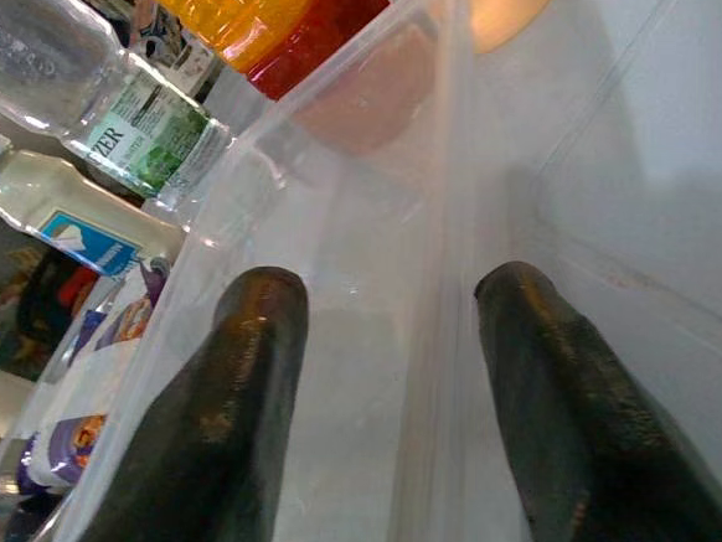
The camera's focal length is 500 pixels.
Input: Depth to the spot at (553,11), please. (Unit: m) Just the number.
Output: 0.165
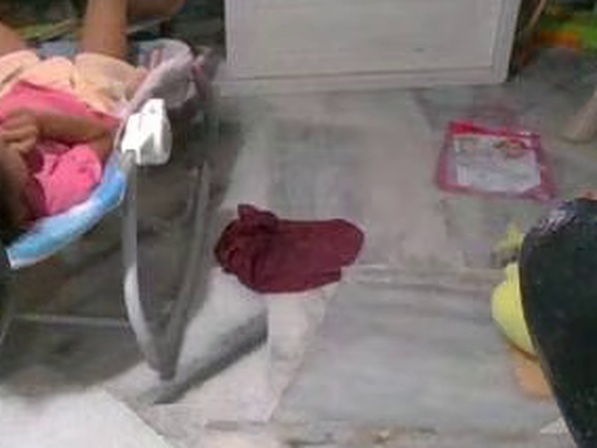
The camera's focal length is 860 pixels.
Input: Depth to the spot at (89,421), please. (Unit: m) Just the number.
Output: 1.020
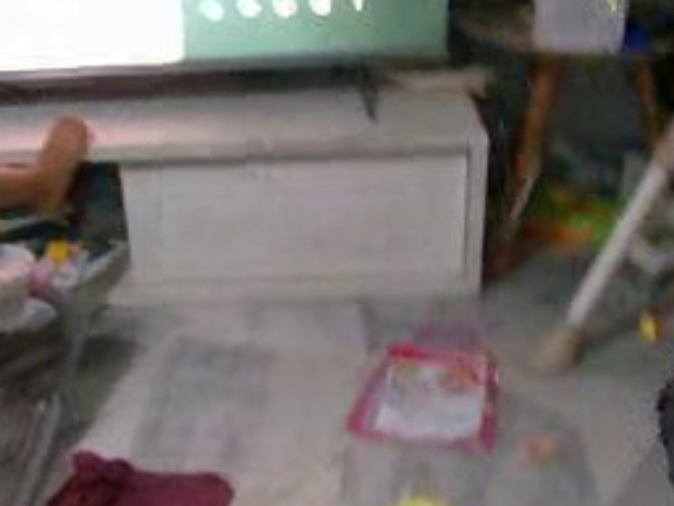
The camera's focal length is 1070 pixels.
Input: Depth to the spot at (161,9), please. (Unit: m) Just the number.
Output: 1.609
